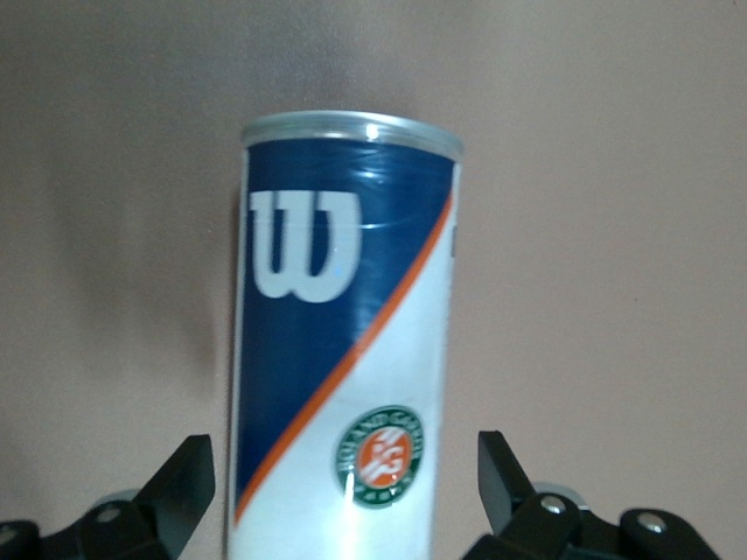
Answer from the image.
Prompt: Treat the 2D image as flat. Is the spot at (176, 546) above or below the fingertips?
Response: Below.

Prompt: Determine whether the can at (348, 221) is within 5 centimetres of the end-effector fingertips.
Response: No.

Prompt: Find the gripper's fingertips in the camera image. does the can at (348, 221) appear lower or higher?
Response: Higher.

